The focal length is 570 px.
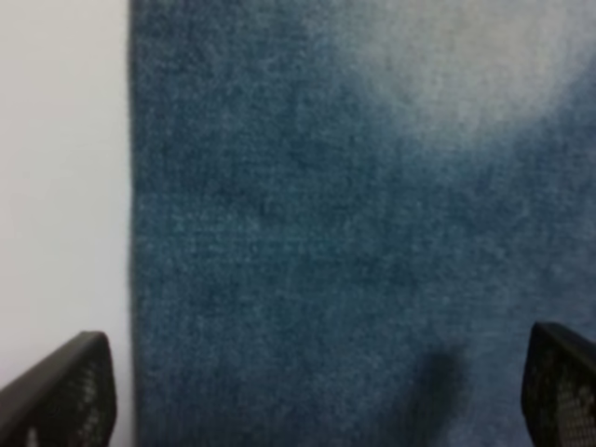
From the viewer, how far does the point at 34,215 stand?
11.6 cm

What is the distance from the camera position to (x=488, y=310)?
150mm

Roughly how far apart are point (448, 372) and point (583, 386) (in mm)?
62

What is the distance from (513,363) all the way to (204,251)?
0.298 ft

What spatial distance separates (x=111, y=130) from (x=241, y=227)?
34mm

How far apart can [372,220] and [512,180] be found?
0.039 m

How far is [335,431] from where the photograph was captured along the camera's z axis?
14.4 centimetres

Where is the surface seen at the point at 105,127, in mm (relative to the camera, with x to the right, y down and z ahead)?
(-39, -20, 116)

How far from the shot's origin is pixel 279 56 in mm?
122

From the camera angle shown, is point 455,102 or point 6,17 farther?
point 455,102

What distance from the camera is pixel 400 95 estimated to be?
132mm

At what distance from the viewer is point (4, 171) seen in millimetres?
113

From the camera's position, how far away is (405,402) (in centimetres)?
14.8

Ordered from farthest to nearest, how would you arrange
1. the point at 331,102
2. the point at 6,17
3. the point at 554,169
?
1. the point at 554,169
2. the point at 331,102
3. the point at 6,17

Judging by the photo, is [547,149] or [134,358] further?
[547,149]

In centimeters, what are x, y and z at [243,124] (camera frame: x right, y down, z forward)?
(-1.2, -2.2, 12.2)

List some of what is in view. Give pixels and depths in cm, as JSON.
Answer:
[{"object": "white bench", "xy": [61, 186], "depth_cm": 11.6}]

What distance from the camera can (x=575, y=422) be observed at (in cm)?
9.3
